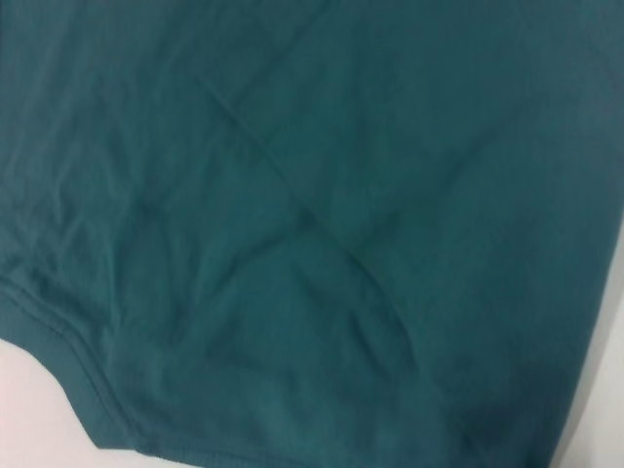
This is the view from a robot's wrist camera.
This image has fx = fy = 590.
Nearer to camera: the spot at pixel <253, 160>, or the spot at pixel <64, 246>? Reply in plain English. In the depth comparison of the spot at pixel <253, 160> and the spot at pixel <64, 246>, the closer one is the spot at pixel <253, 160>.
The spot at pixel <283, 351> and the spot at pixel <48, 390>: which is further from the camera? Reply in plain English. Of the pair the spot at pixel <283, 351> and the spot at pixel <48, 390>, the one farther out is the spot at pixel <48, 390>.
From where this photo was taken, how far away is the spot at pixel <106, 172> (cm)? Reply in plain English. Seen from the camera, the spot at pixel <106, 172> lies at a depth of 26.3 cm.
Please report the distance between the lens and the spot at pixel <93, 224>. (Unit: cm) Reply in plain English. The distance between the lens and the spot at pixel <93, 224> is 26.5 cm.
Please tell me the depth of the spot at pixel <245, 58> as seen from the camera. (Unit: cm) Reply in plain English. The z-distance from the camera to the spot at pixel <245, 58> is 23.6 cm.
